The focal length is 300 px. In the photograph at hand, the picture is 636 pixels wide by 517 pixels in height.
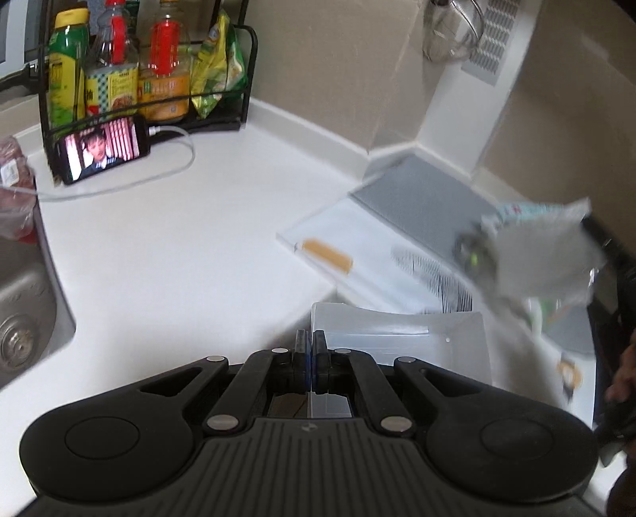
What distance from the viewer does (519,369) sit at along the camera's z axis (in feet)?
0.886

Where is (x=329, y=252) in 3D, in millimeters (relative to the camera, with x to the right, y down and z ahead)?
(16, -14, 319)

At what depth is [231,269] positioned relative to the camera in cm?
29.5

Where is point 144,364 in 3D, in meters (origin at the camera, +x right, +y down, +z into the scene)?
(-0.135, 0.079, 0.202)

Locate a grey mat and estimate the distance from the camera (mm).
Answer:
(421, 195), 489 mm

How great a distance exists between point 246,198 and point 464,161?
463 millimetres

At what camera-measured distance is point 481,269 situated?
0.386m

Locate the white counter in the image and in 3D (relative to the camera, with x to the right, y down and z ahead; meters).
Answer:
(179, 246), at (-0.146, -0.021, 0.300)

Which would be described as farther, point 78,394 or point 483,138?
point 483,138

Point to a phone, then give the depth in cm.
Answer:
[101,147], 34.6 cm

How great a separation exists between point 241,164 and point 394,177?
26.4cm

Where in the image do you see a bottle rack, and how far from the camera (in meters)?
(143, 79), 0.366 meters

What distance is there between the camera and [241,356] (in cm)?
23.2

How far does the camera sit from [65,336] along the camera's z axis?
0.191 metres

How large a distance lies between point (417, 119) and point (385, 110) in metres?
0.153

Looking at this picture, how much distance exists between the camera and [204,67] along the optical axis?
433mm

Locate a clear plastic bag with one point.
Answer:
[546,258]

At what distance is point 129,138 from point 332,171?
1.139 ft

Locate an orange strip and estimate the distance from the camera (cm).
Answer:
(328, 254), 31.5 cm

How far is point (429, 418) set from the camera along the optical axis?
0.219 ft

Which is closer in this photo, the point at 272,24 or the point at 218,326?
the point at 218,326

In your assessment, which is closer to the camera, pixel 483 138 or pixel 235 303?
pixel 235 303

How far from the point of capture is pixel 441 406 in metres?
0.064
